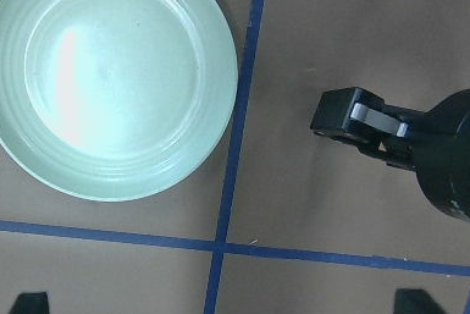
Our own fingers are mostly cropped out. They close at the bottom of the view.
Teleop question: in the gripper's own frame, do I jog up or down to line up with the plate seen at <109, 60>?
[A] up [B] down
A
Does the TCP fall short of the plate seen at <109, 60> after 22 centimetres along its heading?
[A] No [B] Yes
B
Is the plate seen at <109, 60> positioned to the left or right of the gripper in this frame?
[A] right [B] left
B
